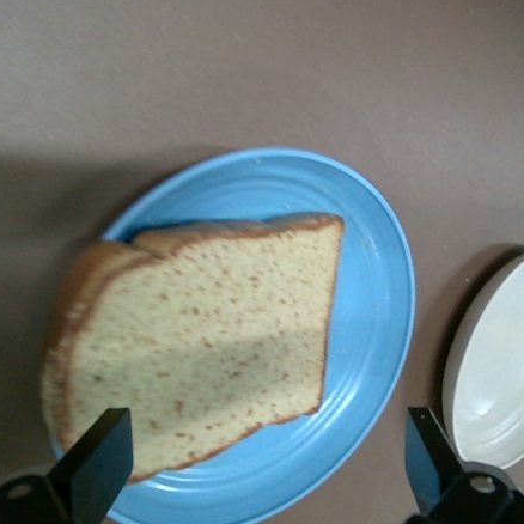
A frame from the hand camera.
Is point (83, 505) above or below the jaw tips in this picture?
Point (83, 505) appears below the jaw tips in the picture.
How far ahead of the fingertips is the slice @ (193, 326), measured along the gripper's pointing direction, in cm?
2.4 centimeters ahead.
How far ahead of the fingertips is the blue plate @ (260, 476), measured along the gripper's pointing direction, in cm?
8.6 centimeters ahead.
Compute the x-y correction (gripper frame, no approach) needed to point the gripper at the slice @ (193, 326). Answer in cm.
The gripper should go 3.2 centimeters to the left and 2.6 centimeters up.
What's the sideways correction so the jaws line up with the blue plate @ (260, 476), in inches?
About 0.5 inches to the left, I think.
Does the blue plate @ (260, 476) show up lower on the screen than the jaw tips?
Yes.
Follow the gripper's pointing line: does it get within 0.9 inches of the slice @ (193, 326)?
No.
